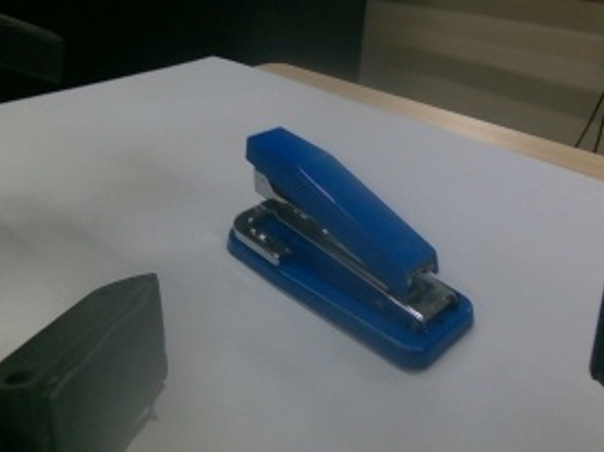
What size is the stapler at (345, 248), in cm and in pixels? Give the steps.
Real size: about 12.8 cm
Edges: (259, 190), (467, 329)
Size in pixels = sqrt((467 - 259)^2 + (329 - 190)^2) = 250 px
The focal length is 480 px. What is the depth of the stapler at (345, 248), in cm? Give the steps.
Depth = focal length * real size / size in pixels = 480 * 12.8 / 250 = 24.6 cm
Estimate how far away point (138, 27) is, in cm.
83.3
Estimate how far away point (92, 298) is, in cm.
8.1
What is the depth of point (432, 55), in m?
1.478
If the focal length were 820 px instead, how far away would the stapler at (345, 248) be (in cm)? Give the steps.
Depth = focal length * real size / size in pixels = 820 * 12.8 / 250 = 42.0 cm
